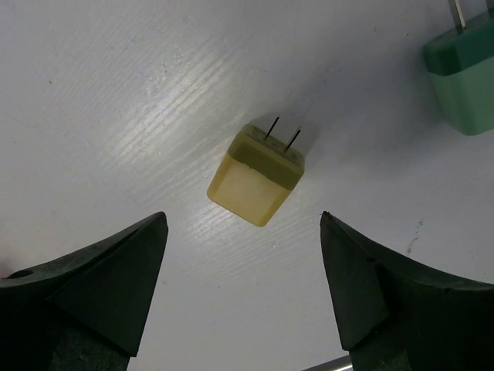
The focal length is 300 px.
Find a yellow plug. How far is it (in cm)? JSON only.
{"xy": [259, 171], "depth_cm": 16.0}
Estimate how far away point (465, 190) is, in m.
0.17
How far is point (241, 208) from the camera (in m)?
0.17
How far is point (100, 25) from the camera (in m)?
0.17
